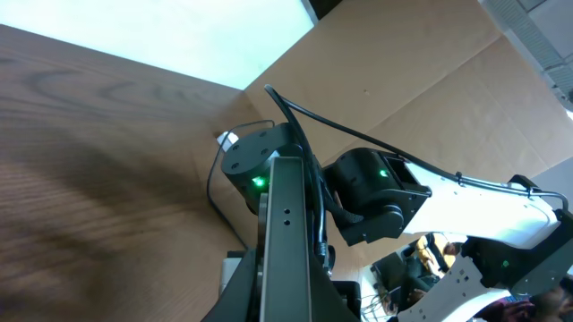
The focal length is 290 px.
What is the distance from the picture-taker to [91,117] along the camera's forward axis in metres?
0.426

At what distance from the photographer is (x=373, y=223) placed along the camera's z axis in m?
0.249

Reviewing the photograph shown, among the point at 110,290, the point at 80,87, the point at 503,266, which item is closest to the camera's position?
the point at 110,290

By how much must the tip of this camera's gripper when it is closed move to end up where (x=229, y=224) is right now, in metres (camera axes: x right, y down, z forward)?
(-0.111, 0.087, 0.456)

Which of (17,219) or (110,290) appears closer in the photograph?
(17,219)

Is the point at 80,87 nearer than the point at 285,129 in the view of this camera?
No

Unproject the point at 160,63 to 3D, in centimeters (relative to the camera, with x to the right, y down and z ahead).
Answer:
(-30.7, -23.4, 69.4)

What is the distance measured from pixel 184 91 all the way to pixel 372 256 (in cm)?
83.3

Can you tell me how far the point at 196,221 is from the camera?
481mm

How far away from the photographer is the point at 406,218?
26.9 centimetres

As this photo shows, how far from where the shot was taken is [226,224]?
54.3cm

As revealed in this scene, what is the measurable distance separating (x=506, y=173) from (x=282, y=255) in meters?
1.080

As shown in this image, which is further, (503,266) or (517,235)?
(503,266)

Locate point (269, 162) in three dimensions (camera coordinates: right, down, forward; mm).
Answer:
(-16, 1, 234)

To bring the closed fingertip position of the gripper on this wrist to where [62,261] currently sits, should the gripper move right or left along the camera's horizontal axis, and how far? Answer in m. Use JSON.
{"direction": "left", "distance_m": 0.222}

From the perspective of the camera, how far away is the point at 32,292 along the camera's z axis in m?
0.250

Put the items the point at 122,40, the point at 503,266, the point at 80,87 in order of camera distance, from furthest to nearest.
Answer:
the point at 122,40 → the point at 80,87 → the point at 503,266

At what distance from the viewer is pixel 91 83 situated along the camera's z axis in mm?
470

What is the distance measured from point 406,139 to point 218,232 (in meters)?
0.735

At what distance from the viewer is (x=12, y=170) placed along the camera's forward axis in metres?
0.295

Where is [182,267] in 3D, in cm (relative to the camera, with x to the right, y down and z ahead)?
(-14.7, 14.7, 39.8)

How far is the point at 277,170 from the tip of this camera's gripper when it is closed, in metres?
0.035

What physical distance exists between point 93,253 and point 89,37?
1.301ft

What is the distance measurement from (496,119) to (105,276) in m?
1.070

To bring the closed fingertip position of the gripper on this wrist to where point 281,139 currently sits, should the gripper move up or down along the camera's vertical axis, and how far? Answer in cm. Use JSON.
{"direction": "up", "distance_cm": 5.3}

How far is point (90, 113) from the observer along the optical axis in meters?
0.430

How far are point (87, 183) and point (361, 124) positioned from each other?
0.853 metres
